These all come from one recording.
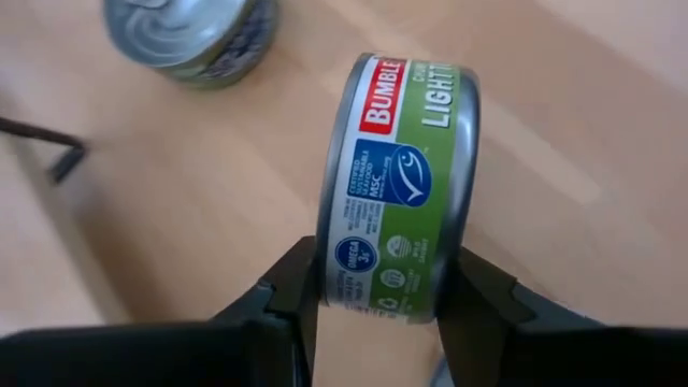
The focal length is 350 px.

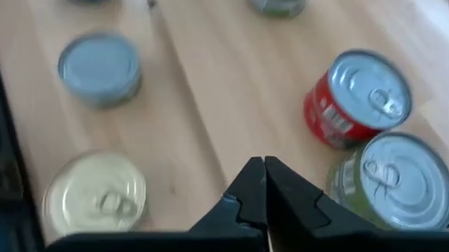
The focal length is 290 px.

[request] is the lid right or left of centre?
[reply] right
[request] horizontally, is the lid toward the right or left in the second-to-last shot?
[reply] left
